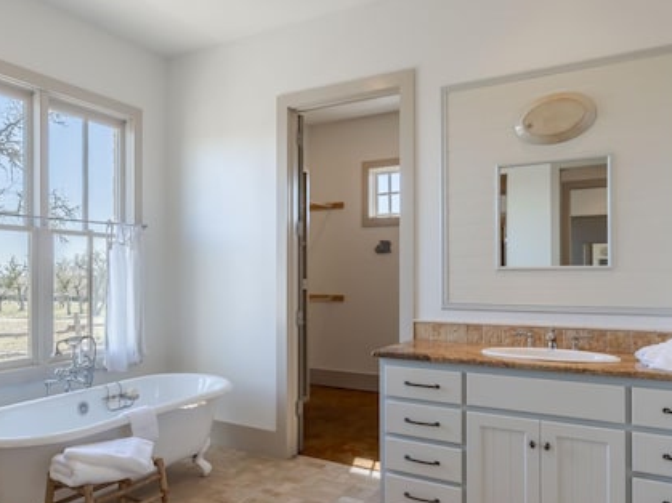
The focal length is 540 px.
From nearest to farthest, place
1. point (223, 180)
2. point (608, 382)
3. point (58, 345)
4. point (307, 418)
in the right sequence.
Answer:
1. point (608, 382)
2. point (58, 345)
3. point (223, 180)
4. point (307, 418)

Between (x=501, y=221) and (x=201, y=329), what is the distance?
7.58 ft

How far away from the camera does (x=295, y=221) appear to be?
3791 millimetres

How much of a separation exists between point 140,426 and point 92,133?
2170 mm

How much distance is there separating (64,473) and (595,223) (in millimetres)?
2737

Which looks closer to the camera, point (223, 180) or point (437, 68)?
point (437, 68)

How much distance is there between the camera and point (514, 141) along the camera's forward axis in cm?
298

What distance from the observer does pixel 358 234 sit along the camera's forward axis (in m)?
5.91

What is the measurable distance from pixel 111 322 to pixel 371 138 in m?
3.40

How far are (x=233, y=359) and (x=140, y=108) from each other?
2017 mm

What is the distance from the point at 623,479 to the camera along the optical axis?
7.15 feet

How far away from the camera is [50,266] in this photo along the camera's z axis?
131 inches

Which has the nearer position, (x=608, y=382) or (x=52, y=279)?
(x=608, y=382)

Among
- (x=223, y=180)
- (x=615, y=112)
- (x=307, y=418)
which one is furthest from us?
(x=307, y=418)

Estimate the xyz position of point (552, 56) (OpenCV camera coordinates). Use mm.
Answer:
(1113, -1005, 2917)

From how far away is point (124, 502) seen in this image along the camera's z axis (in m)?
2.71

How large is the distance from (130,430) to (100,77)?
8.00 feet

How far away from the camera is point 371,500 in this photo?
297 cm

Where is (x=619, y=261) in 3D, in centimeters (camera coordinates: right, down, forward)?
(138, 6, 273)

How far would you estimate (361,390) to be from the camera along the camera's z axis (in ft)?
19.1

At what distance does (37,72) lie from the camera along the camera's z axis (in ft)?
10.7

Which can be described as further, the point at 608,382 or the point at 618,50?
the point at 618,50

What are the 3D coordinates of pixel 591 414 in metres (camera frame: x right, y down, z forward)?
(1.04, 0.67, 2.24)
